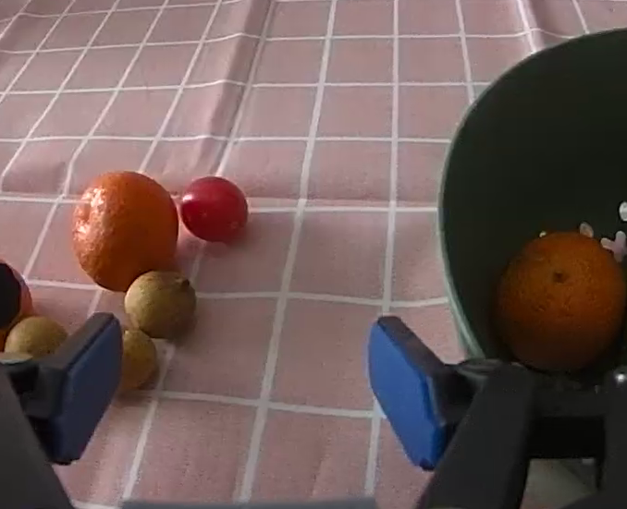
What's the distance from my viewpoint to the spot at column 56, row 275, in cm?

27.8

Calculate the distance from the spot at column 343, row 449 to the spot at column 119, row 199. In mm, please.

120

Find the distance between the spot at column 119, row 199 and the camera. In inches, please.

9.8

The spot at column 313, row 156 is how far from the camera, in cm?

30.8

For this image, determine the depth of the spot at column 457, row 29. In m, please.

0.373

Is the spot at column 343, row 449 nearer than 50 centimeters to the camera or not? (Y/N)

Y.

